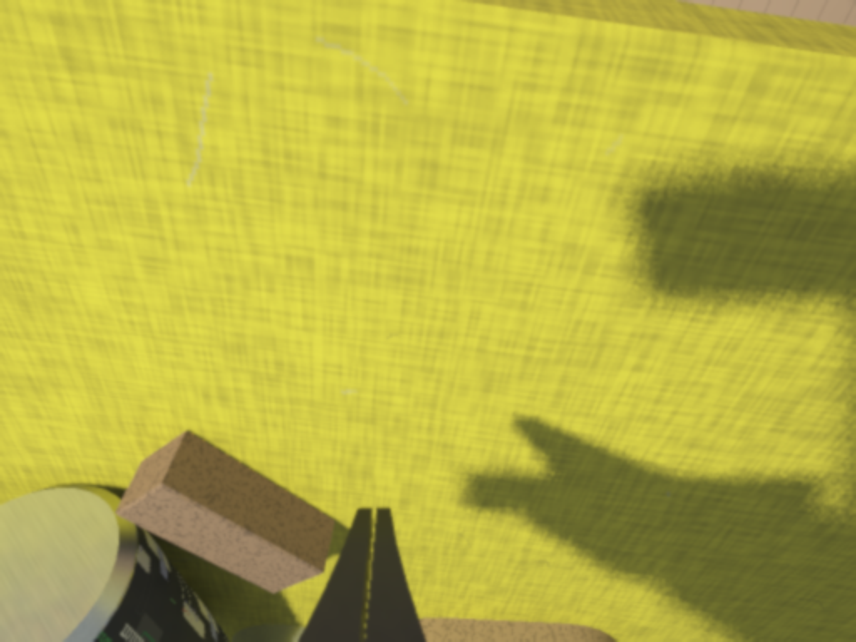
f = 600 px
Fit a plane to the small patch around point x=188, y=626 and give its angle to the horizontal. 77°
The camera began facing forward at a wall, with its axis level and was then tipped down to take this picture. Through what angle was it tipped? 49°
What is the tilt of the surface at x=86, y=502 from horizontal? 89°
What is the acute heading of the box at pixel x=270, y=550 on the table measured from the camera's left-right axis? 48°
